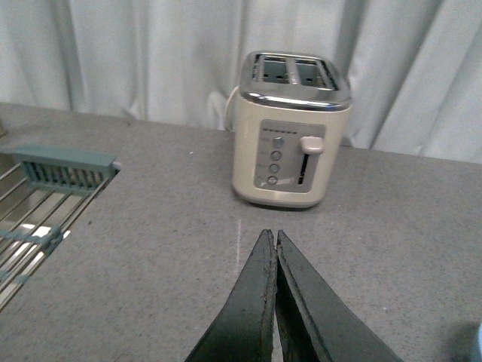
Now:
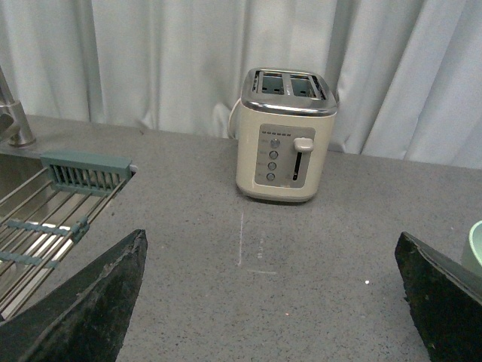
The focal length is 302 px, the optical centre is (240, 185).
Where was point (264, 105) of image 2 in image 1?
[266, 97]
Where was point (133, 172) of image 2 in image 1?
[117, 170]
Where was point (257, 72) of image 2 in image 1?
[258, 55]
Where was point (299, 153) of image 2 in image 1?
[306, 155]
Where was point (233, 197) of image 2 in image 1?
[229, 202]
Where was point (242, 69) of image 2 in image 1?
[240, 51]
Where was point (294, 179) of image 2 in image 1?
[300, 182]
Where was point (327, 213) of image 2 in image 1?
[336, 220]
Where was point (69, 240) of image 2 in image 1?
[40, 252]
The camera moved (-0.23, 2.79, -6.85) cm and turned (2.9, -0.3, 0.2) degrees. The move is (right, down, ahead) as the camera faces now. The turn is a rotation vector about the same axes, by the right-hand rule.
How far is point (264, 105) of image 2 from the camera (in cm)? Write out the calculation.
Same point in image 1: (266, 97)
Lens distortion: small
With the camera's turn undone = (266, 97) rotated by (-2.9, 0.3, -0.2) degrees = (267, 113)
Disparity in y = 113 - 105 = 8 px, too small to triangulate
Depth ~ 43.9 cm
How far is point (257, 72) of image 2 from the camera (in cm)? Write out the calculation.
Same point in image 1: (258, 55)
Lens distortion: small
With the camera's turn undone = (258, 55) rotated by (-2.9, 0.3, -0.2) degrees = (259, 73)
Disparity in x = 259 - 257 = 2 px, too small to triangulate
Depth ~ 59.5 cm
